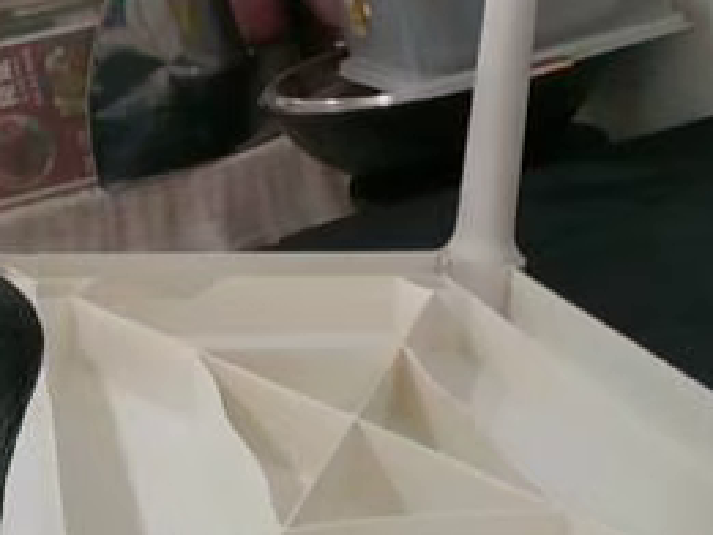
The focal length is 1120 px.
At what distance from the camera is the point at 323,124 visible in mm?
1061

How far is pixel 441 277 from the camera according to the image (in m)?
0.65

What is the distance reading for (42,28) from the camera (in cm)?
124.5

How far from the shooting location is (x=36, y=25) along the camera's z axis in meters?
1.24

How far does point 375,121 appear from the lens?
1033mm

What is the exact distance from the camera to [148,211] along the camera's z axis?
1.30 meters

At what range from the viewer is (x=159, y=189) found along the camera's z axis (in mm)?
1298

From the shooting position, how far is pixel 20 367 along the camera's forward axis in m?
0.10
